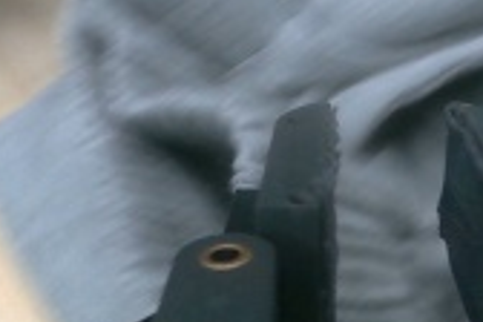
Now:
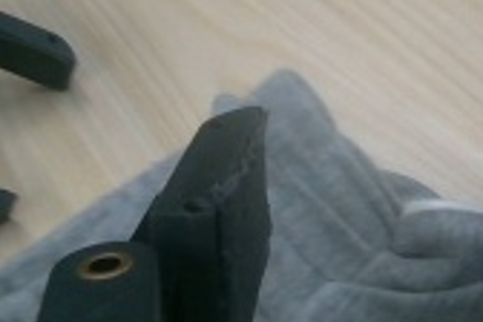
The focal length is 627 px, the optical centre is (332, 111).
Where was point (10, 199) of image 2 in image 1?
moved
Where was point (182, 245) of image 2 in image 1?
on the gripper
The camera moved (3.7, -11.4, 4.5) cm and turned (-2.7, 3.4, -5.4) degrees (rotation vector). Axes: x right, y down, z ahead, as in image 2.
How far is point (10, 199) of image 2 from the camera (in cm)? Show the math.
In image 1: it moved, so can't triangulate
Depth by eye ≈ 20.3 cm
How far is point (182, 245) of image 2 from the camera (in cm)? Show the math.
In image 1: it moves with the camera, so can't triangulate
Depth by eye ≈ 7.2 cm
